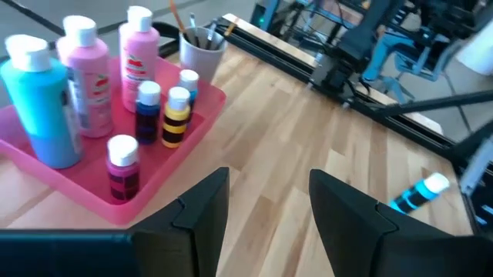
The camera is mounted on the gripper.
> Of two statements, 'the tray at pixel [86, 175] is left of the centre' and 'the tray at pixel [86, 175] is right of the centre', which is true, the first or the second?
A. the first B. the second
A
> Is it true that the part of the tray at pixel [86, 175] is anywhere but the left half of the image?
A. yes B. no
B
